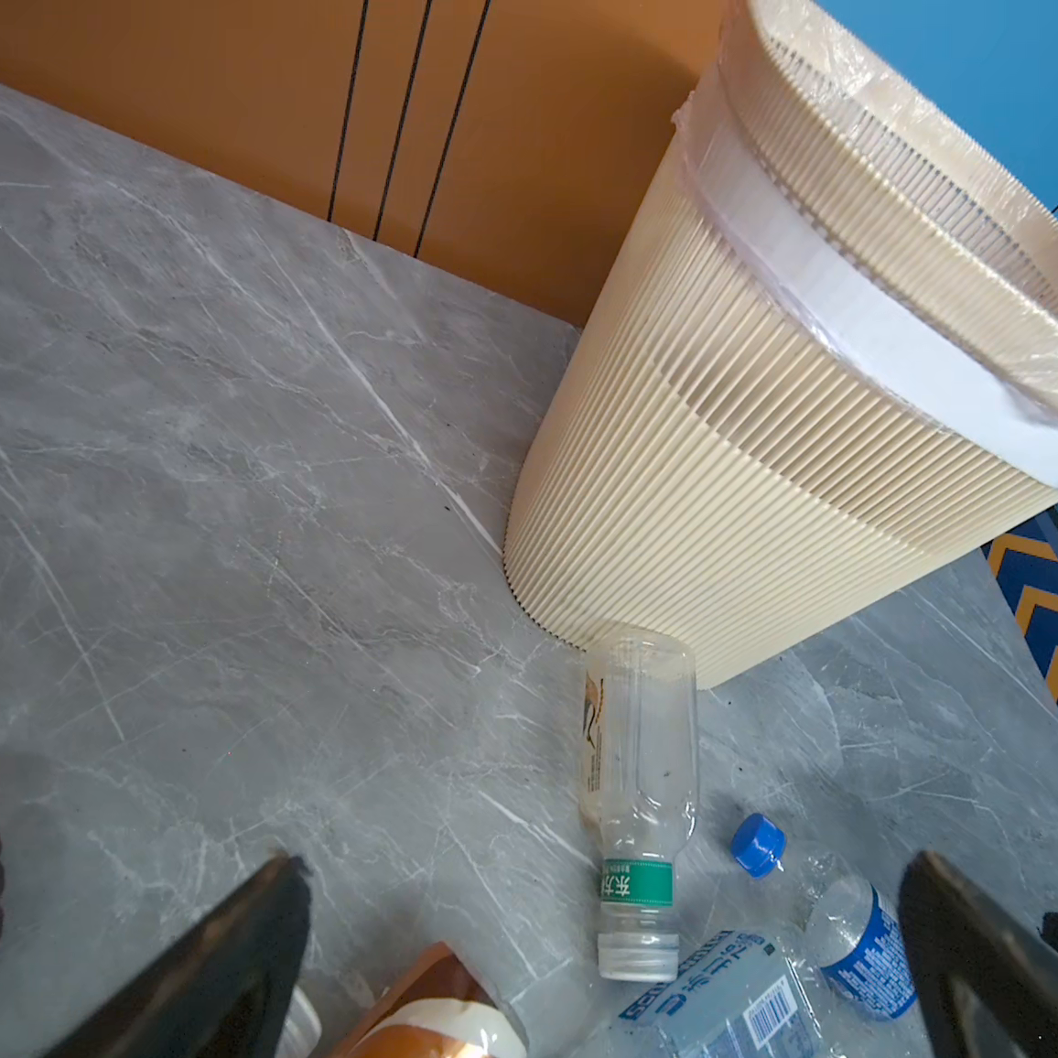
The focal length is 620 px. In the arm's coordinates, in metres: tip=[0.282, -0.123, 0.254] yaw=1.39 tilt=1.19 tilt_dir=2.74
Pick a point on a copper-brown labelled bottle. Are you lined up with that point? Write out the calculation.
Copper-brown labelled bottle: pixel (417, 1046)
Spot straight below the gripper: (321, 1006)
Gap right in the picture ≈ 0.026 m
Gap up in the picture ≈ -0.014 m
Picture right, in the arm's axes = (cos(yaw), sin(yaw)) = (cos(1.39), sin(1.39)) = (0.180, 0.984)
Picture up, in the arm's axes = (-sin(yaw), cos(yaw)) = (-0.984, 0.180)
Move = gap right × picture right + gap up × picture up = 0.026 × (0.180, 0.984) + (-0.014) × (-0.984, 0.180) = (0.018, 0.023) m
New position = tip + move = (0.282, -0.123) + (0.018, 0.023) = (0.300, -0.100) m
Length of the move = √(0.018² + 0.023²) = 0.029 m
Lined up (within 0.02 m)? 0.029 ≥ 0.02, so no
